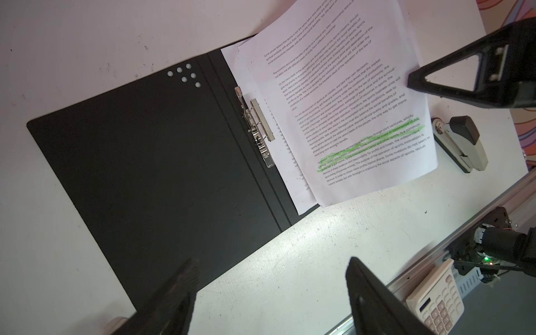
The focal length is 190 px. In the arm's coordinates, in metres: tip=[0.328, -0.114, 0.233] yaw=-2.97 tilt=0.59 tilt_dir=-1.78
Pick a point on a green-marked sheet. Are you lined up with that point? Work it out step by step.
Green-marked sheet: at (347, 121)
Where the gripper would land: (234, 209)
Offset right in the picture ≈ 0.167 m
Offset up in the picture ≈ 0.128 m
Picture right, in the arm's axes = (cos(yaw), sin(yaw)) = (cos(-2.97), sin(-2.97)) = (-0.985, -0.171)
Picture up, in the arm's axes = (-sin(yaw), cos(yaw)) = (0.171, -0.985)
Move = offset right × picture right + offset up × picture up = 0.167 × (-0.985, -0.171) + 0.128 × (0.171, -0.985) = (-0.143, -0.155) m
New position = tip + move = (0.328, -0.114) + (-0.143, -0.155) = (0.185, -0.269) m
Length of the move = √((-0.143)² + (-0.155)²) = 0.211 m
Lined up (within 0.02 m)? 0.211 ≥ 0.02, so no
